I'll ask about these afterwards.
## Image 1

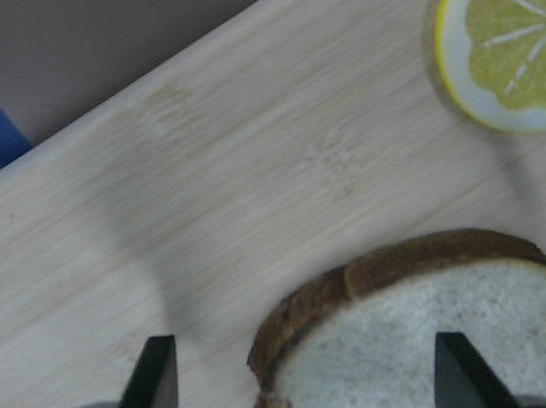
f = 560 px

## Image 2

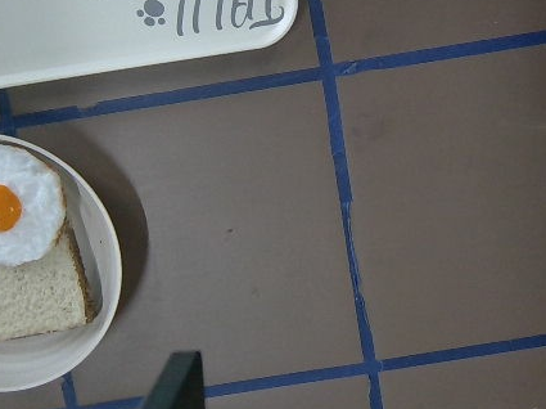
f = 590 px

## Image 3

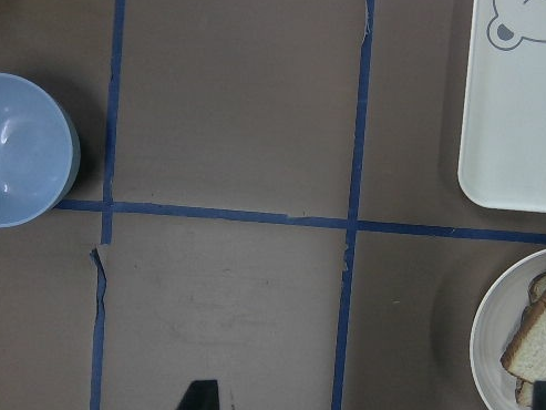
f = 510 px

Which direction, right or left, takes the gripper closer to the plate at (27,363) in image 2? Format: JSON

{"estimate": "left"}

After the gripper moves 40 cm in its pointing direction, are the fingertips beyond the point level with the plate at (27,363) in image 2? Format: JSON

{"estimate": true}

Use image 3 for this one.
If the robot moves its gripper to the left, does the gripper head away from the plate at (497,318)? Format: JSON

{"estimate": true}

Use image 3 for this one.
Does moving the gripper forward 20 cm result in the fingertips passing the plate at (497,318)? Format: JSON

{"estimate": false}

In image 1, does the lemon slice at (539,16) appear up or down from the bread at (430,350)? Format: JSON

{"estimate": "up"}

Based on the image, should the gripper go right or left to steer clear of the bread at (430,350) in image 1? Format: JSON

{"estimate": "left"}

